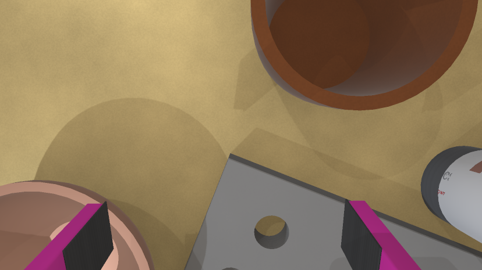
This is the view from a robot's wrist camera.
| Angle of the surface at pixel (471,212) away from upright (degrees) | 0 |
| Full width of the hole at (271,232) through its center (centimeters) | 1.8 |
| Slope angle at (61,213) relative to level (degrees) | 36 |
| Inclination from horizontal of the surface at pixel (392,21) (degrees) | 83 |
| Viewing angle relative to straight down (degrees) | 6 |
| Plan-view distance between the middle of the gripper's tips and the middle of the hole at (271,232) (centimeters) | 2.9 |
